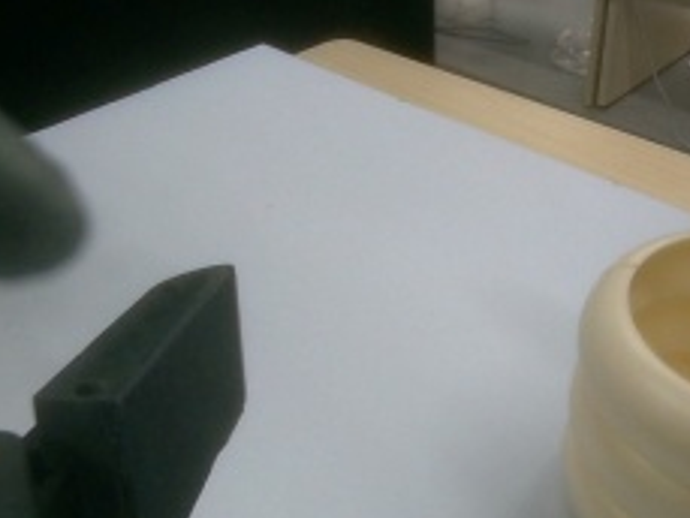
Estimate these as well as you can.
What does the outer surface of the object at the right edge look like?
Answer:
It is smooth with rounded horizontal ridges running around it.
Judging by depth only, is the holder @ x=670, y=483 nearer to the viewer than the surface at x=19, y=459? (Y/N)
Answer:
N.
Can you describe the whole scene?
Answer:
A dark gripper reaches in from the left over a pale, bluish-white surface, with a light wood edge showing behind it. A cream-coloured, open-topped round container is partly in view on the right. The background has a black area at the upper left and a grey floor with a wooden panel at the upper right.
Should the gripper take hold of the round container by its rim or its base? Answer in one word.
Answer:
Rim
